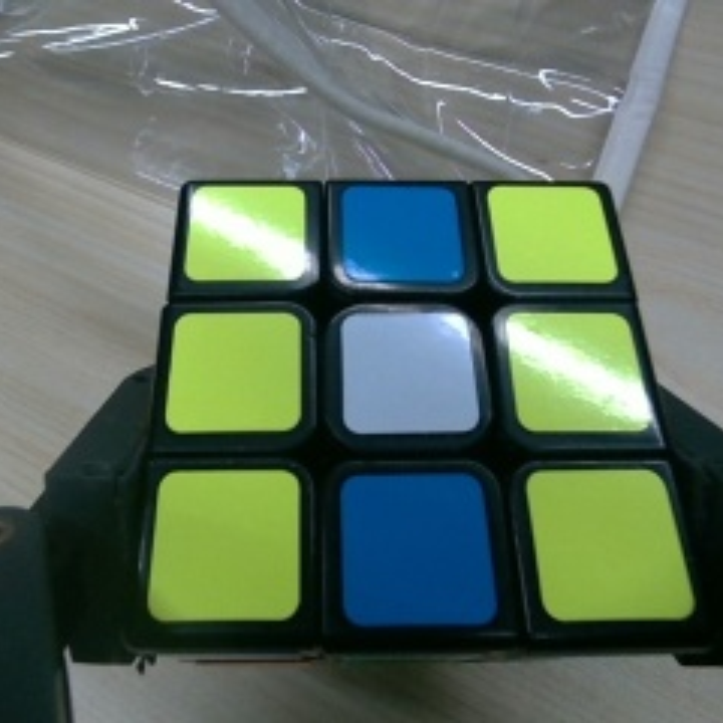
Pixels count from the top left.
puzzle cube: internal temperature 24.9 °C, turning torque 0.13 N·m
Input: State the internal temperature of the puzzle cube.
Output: The puzzle cube's internal temperature is 24.9 °C.
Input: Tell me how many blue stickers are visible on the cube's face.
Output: There are two blue stickers on the cube's face.
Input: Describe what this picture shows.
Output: A black-framed puzzle cube with yellow-green, blue and white stickers is held between dark gripper parts above a light wood-grain surface, with clear plastic behind it.
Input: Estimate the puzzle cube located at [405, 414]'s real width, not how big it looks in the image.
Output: About 5.0 centimetres.
